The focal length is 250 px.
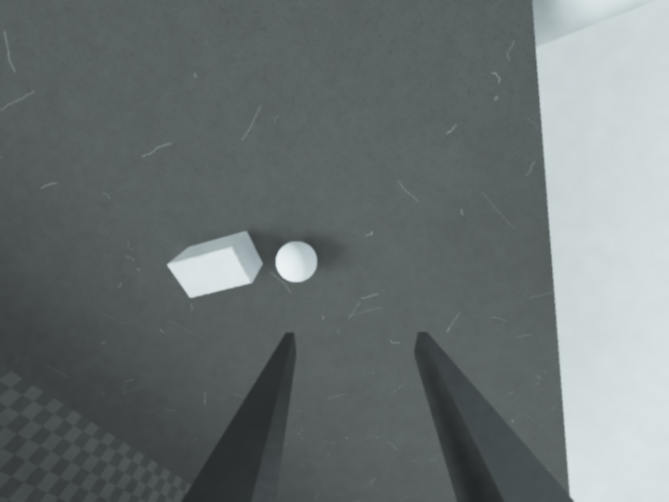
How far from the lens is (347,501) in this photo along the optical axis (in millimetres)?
498

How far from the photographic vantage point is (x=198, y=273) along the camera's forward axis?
208 millimetres

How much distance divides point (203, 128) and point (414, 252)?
206 mm

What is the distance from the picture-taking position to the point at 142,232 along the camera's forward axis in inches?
9.06

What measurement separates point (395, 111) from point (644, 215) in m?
1.19

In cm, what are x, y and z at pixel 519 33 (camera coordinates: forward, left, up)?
(15.9, -12.0, 14.1)

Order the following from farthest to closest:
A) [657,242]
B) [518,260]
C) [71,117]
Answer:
[657,242], [518,260], [71,117]

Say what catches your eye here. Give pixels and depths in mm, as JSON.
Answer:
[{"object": "ball", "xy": [296, 261], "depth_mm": 202}, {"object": "block", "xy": [216, 265], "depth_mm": 204}]

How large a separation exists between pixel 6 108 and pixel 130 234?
11.7 cm

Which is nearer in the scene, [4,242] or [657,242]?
[4,242]

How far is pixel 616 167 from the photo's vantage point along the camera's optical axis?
76.1cm

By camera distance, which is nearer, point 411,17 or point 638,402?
point 411,17

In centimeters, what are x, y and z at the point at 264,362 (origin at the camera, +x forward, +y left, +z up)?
(30.9, 8.9, -14.0)

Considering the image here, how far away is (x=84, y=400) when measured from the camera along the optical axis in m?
0.36

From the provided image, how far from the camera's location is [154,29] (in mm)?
162

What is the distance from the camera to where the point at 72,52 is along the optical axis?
168mm

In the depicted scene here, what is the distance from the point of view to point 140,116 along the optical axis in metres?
0.18

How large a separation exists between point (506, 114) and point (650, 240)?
1212 millimetres
